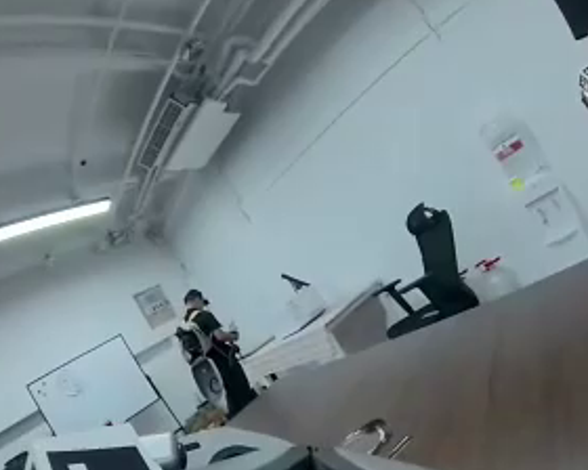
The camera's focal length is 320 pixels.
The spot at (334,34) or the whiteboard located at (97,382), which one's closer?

The spot at (334,34).

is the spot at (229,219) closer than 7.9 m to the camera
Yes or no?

Yes.

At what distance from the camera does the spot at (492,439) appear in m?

0.28 m.

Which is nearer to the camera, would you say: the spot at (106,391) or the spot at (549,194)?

The spot at (549,194).

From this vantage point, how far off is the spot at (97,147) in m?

3.15 m.

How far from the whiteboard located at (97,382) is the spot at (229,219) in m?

2.48 m.

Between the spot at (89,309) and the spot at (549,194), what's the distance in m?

4.83 m.

